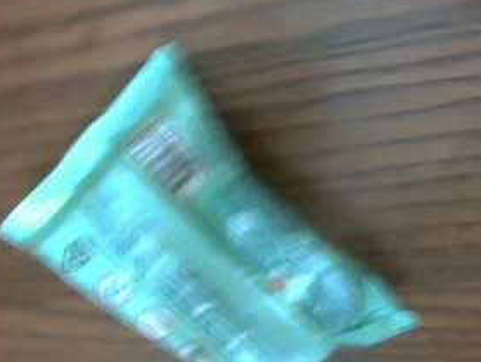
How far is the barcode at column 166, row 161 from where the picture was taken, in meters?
0.192
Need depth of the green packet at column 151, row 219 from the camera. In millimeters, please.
194
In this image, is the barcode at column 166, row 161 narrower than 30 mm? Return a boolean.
true
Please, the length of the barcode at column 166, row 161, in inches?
1.0
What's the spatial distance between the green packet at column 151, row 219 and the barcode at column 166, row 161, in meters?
0.020
